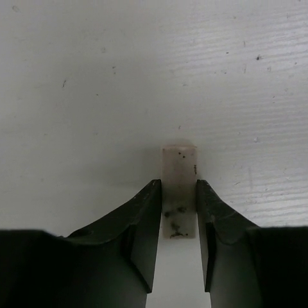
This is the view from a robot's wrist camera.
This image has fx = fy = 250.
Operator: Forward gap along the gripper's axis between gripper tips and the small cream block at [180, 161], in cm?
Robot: 0.6 cm.
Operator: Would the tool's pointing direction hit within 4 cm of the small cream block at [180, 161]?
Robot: Yes.
